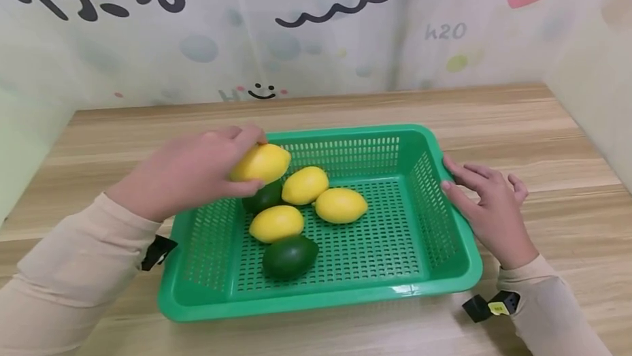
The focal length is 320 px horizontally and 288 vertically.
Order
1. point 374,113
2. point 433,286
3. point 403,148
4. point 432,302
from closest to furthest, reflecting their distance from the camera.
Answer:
point 433,286 → point 432,302 → point 403,148 → point 374,113

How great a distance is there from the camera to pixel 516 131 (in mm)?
587

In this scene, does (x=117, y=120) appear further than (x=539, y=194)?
Yes

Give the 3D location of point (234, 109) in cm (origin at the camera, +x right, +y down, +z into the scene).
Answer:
(-16.7, -15.7, 69.1)

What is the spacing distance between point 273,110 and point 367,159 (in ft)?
0.827

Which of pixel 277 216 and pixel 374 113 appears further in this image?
pixel 374 113

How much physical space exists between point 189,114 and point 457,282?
1.950ft

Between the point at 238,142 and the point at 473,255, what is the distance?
290 millimetres

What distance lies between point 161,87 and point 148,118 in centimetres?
7.3

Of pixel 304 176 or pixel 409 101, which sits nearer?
pixel 304 176

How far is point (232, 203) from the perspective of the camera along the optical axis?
0.524 meters

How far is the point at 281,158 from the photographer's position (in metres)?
0.416

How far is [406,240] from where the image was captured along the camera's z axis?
1.569 ft

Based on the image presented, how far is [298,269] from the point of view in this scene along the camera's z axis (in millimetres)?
441

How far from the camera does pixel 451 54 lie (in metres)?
0.604

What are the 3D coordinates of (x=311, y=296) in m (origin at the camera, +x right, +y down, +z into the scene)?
(-0.003, 0.135, 0.352)

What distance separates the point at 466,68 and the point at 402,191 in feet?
1.124

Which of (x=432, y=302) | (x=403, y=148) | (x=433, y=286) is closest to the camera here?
(x=433, y=286)

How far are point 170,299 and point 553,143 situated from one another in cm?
66.5

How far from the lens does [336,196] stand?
48.6 cm

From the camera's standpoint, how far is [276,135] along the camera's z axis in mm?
528

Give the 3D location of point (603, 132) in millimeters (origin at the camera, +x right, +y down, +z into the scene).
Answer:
(520, -88, 522)

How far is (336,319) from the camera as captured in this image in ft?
1.426
